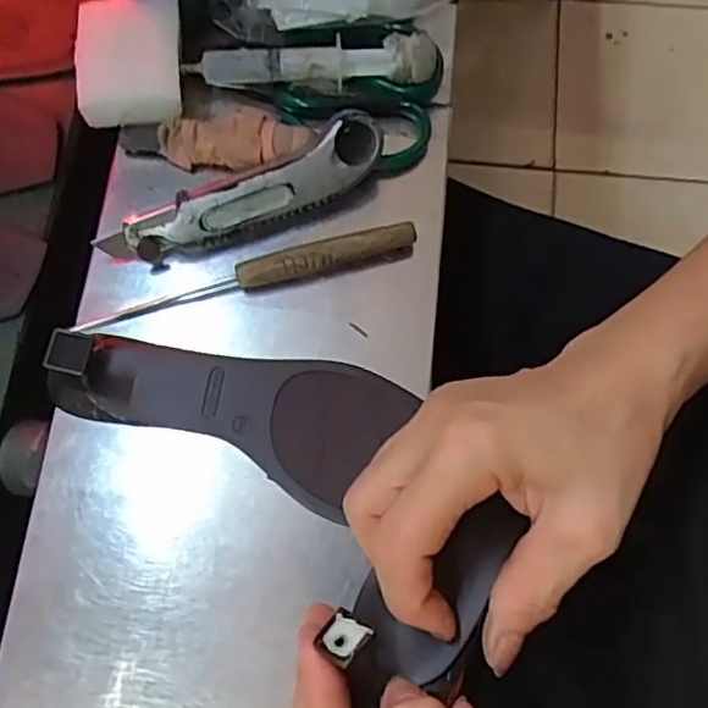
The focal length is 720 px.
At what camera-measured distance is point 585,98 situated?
4.764 ft

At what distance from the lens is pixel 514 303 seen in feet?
1.753

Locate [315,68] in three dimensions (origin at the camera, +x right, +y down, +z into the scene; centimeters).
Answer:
(-2.2, -16.6, 41.8)

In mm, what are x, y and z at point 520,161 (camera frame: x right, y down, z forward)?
(314, -362, 1355)

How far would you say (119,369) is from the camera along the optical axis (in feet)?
1.258

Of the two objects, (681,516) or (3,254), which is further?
(3,254)

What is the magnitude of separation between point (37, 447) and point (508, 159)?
1.145 meters

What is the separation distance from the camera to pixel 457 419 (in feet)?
0.820

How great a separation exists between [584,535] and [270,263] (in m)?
0.219

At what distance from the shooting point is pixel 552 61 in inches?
57.22

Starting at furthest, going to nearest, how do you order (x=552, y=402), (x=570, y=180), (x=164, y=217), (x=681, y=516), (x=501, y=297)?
1. (x=570, y=180)
2. (x=501, y=297)
3. (x=164, y=217)
4. (x=681, y=516)
5. (x=552, y=402)

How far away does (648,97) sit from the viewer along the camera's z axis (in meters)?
1.444

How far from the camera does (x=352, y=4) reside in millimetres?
413

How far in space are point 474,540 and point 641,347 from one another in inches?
3.81

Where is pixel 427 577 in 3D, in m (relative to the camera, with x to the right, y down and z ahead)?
(0.024, 0.074, 0.238)

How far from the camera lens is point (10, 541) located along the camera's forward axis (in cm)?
38.4

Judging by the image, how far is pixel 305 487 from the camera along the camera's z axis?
1.199 feet

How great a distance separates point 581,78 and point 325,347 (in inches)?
51.56

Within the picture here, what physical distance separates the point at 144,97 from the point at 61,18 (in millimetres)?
125

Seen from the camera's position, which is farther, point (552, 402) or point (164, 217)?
point (164, 217)

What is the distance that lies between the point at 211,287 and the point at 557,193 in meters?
1.115

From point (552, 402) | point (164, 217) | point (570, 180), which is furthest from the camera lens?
point (570, 180)

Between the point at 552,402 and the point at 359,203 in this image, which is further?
the point at 359,203
